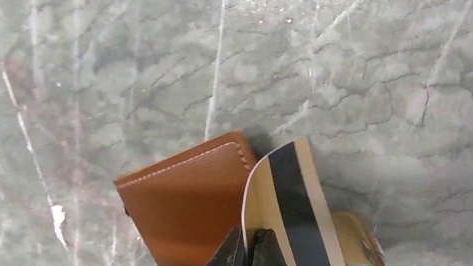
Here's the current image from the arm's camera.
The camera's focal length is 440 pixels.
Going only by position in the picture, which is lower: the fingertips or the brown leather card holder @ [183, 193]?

The fingertips.

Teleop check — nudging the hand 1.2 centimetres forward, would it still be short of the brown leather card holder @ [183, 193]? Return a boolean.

True

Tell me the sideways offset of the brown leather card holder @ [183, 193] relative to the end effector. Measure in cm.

3.0 centimetres to the left.

